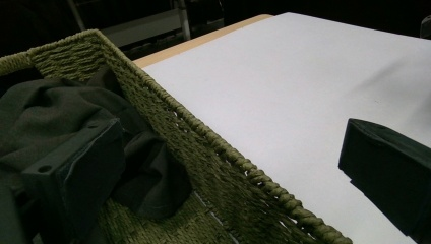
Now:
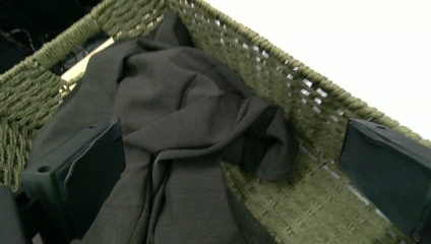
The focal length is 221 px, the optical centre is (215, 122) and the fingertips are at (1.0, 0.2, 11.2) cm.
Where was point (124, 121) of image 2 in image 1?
[13, 142]
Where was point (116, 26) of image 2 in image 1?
[50, 67]
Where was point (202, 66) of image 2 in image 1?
[114, 107]
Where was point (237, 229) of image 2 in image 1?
out of view
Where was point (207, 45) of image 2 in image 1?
[132, 97]
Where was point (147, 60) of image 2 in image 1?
[60, 91]
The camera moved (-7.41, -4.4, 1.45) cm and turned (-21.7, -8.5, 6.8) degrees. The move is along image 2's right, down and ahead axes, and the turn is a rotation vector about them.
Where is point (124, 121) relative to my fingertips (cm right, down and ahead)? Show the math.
In image 1: (13, 142)
Lens distortion: small
Without the rotation = (13, 142) rotated by (21.7, 8.5, -6.8) degrees = (62, 79)
Parallax in x = 62 − 124 = -62 px
Pixels from centre = 62 − 215 = -153 px
Depth = (focal length × move right − pixels from centre × move ahead) / parallax = (221 × (-7.41) − (-153) × 1.45) / (-62) = (-1637.61 − (-221.85)) / (-62) = -1415.76 / (-62) = 22.8 cm
Right of the camera = (x − centre x) × depth / focal length = (124 − 215) × 22.8 / 221 = -9.4 cm
Down from the camera = (y − centre y) × depth / focal length = (121 − 122) × 22.8 / 221 = -0.1 cm
Offset = (right, down, depth) − fingertips = (-9.4, -0.1, 22.8) − (1.0, 0.2, 11.2) = (-10.4, -0.3, 11.6) cm
Would closing now pinch that exact spot? no
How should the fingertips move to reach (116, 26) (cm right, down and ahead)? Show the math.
In image 1: (50, 67)
Lens distortion: small
Without the rotation = (50, 67) rotated by (21.7, 8.5, -6.8) degrees = (65, -3)
Parallax in x = 65 − 116 = -51 px
Pixels from centre = 65 − 215 = -150 px
Depth = (focal length × move right − pixels from centre × move ahead) / parallax = (221 × (-7.41) − (-150) × 1.45) / (-51) = (-1637.61 − (-217.5)) / (-51) = -1420.11 / (-51) = 27.8 cm
Right of the camera = (x − centre x) × depth / focal length = (116 − 215) × 27.8 / 221 = -12.5 cm
Down from the camera = (y − centre y) × depth / focal length = (26 − 122) × 27.8 / 221 = -12.1 cm
Offset = (right, down, depth) − fingertips = (-12.5, -12.1, 27.8) − (1.0, 0.2, 11.2) = (-13.5, -12.3, 16.6) cm
Would closing now pinch that exact spot? no
